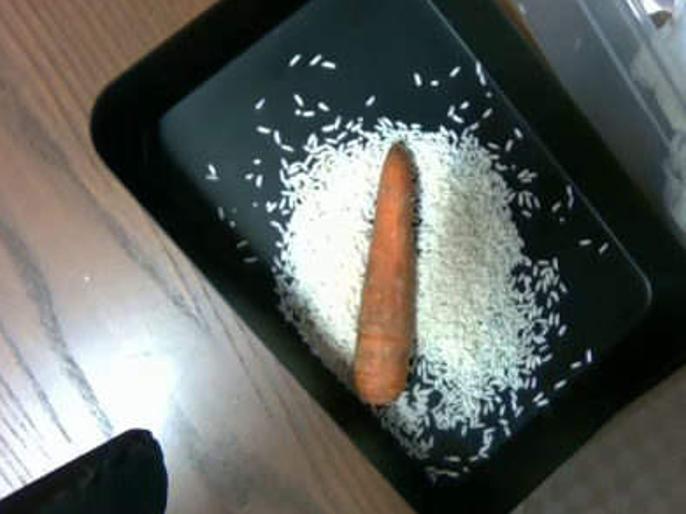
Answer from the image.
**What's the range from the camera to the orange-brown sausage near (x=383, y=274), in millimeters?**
281 mm

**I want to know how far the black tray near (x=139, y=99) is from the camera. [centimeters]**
27.9 cm

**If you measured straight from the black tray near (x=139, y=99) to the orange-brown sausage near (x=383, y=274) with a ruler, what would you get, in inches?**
5.5 in

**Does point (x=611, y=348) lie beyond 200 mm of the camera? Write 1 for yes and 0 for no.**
1

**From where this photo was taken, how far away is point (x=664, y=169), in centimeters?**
26.5 cm

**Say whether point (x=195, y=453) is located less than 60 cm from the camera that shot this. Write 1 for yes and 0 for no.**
1

